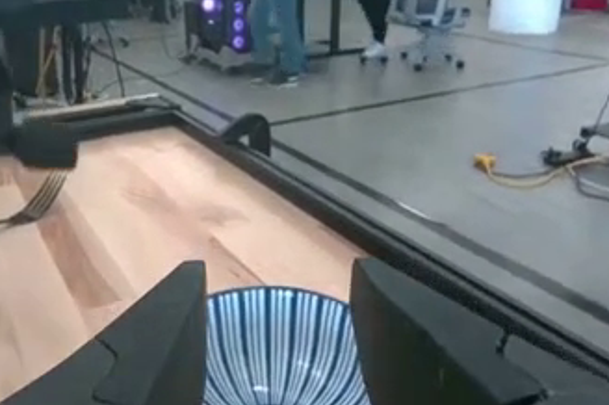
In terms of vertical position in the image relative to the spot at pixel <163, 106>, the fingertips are further down.
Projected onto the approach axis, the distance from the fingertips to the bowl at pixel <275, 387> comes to 16.6 centimeters.
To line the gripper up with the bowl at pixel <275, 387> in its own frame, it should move 1.6 centimeters right and 16.3 centimeters down.
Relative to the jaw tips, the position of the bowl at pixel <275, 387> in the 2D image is lower.
